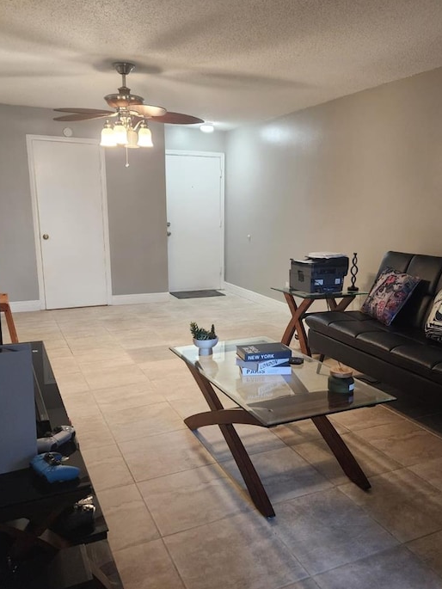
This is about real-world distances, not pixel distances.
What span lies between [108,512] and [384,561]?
1.12 metres

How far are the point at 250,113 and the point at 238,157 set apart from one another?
3.74ft

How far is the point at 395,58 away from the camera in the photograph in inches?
132

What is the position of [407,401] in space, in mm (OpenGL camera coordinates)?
(1276, -736, -3159)

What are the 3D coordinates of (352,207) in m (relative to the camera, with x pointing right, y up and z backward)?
(1.25, 0.82, -4.50)

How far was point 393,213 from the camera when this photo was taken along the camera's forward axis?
4034 mm

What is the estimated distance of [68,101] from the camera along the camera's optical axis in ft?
16.7

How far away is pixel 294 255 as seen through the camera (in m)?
5.44

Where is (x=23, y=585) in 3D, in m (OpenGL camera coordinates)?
(-0.48, -0.71, -1.13)

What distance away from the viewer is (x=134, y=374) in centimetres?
364

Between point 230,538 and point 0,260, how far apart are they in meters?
4.78

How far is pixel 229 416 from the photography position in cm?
222

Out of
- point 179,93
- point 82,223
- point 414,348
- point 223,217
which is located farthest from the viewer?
point 223,217

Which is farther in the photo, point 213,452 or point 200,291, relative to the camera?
point 200,291

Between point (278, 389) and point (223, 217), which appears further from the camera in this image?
point (223, 217)

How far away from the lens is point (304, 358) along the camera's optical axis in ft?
8.70

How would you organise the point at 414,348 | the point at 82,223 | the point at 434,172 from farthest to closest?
the point at 82,223 → the point at 434,172 → the point at 414,348

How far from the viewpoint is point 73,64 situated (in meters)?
3.66

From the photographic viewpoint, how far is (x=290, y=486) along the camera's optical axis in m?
2.15

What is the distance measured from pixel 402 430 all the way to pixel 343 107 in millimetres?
3129

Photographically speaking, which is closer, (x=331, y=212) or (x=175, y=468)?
(x=175, y=468)

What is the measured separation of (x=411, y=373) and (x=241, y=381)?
3.50 ft

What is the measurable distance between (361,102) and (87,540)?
13.7 ft
